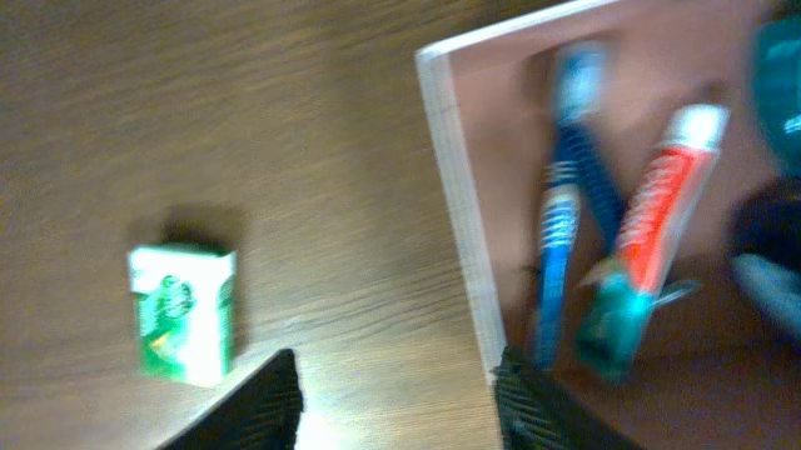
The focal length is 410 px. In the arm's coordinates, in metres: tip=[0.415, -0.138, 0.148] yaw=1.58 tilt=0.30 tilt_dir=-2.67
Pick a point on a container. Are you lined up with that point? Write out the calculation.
Container: at (457, 250)
Spot straight below the gripper: (435, 235)
Gap right in the image ≈ 0.014 m
Gap up in the image ≈ -0.009 m
Image right, in the arm's axes = (cos(yaw), sin(yaw)) = (cos(1.58), sin(1.58)) = (-0.009, 1.000)
Image up, in the arm's axes = (-sin(yaw), cos(yaw)) = (-1.000, -0.009)
Move = gap right × image right + gap up × image up = 0.014 × (-0.009, 1.000) + (-0.009) × (-1.000, -0.009) = (0.009, 0.014) m
Target = tip + move = (0.415, -0.138) + (0.009, 0.014) = (0.424, -0.124) m
Distance to move = √(0.009² + 0.014²) = 0.017 m
Lined up (within 0.02 m)? 0.017 < 0.02, so yes
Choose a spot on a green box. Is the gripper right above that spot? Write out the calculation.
Green box: at (184, 311)
Spot straight below the gripper: (435, 235)
Gap right in the image ≈ -0.148 m
Gap up in the image ≈ -0.046 m
Image right, in the arm's axes = (cos(yaw), sin(yaw)) = (cos(1.58), sin(1.58)) = (-0.009, 1.000)
Image up, in the arm's axes = (-sin(yaw), cos(yaw)) = (-1.000, -0.009)
Move = gap right × image right + gap up × image up = -0.148 × (-0.009, 1.000) + (-0.046) × (-1.000, -0.009) = (0.047, -0.148) m
Target = tip + move = (0.415, -0.138) + (0.047, -0.148) = (0.462, -0.286) m
Distance to move = √(0.047² + (-0.148)²) = 0.155 m
Lined up (within 0.02 m)? 0.155 ≥ 0.02, so no
